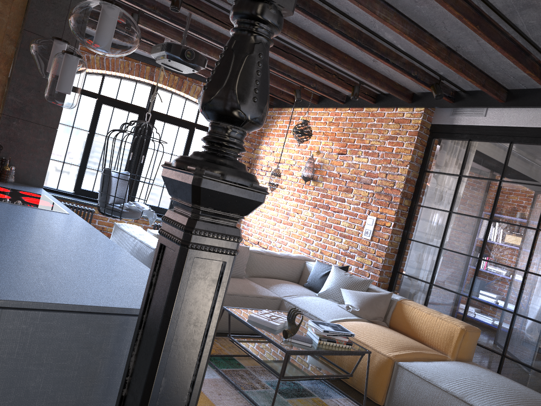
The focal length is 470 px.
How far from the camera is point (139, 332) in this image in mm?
1137

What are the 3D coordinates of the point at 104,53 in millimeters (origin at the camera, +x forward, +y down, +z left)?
(2428, -792, 861)

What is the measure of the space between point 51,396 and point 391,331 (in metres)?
3.17

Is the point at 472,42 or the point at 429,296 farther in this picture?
the point at 429,296

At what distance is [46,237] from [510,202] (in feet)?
12.7

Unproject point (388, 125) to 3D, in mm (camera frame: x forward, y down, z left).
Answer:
(5292, -909, -1328)

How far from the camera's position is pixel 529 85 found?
3.99m

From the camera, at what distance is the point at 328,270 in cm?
495

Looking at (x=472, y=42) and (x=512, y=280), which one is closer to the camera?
(x=472, y=42)

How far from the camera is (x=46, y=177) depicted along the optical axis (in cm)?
4063

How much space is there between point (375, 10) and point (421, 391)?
2.56 metres

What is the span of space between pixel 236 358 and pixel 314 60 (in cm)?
303

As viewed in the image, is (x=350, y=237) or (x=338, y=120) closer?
(x=350, y=237)

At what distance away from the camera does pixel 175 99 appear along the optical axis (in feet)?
143

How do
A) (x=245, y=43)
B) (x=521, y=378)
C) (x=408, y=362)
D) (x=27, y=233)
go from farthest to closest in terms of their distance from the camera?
(x=521, y=378)
(x=408, y=362)
(x=27, y=233)
(x=245, y=43)

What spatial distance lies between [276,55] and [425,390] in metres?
3.23

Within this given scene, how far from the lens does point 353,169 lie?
559 centimetres

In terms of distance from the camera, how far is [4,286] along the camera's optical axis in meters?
1.24

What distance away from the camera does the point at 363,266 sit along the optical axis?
17.0 ft

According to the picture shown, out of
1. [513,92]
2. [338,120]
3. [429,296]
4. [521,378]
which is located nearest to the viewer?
[521,378]

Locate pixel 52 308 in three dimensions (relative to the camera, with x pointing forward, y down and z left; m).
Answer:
(1.21, 0.26, 0.57)

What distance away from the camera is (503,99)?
4.18m

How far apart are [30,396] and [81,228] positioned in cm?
132
